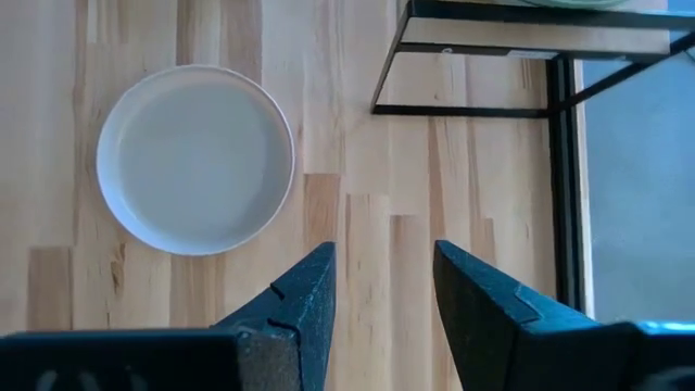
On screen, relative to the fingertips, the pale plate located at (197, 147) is higher.
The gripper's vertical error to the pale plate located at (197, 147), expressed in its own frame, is 2.4 centimeters down.
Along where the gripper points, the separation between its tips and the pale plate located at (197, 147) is 25.8 centimeters.
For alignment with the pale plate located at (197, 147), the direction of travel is left.
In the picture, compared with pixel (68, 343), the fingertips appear higher.
